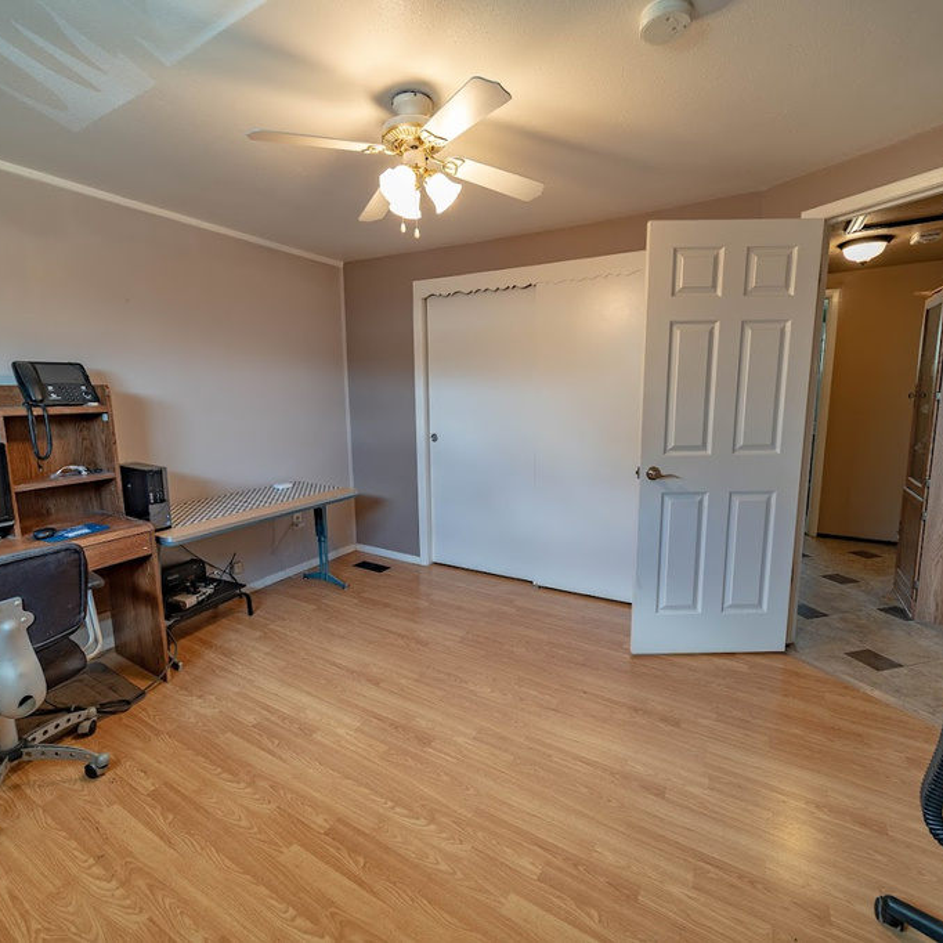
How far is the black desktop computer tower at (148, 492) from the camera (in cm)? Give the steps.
Edges: (149, 464), (156, 529)
Physical size ≈ 31.3 cm
Size in pixels = √((156 - 149)² + (529 - 464)²) = 65 px
Focal length ≈ 490 px
Depth = focal length × physical size / size in pixels = 490 × 31.3 / 65 = 236.0 cm
